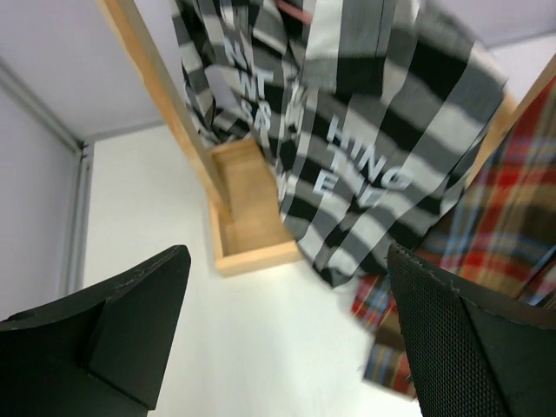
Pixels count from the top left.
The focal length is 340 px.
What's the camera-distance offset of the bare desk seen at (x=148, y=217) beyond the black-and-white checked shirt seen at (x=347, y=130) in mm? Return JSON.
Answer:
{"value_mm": 285}
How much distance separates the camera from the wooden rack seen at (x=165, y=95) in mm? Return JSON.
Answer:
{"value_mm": 333}
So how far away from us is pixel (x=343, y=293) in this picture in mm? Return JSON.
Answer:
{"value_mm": 530}
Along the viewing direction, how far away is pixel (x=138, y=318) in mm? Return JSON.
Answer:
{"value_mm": 101}
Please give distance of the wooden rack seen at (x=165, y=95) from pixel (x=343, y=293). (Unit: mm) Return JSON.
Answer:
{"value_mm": 377}
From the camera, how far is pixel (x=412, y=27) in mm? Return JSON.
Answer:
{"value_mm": 218}
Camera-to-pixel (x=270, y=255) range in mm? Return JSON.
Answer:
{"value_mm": 524}
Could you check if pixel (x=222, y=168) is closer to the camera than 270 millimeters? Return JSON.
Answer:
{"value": false}
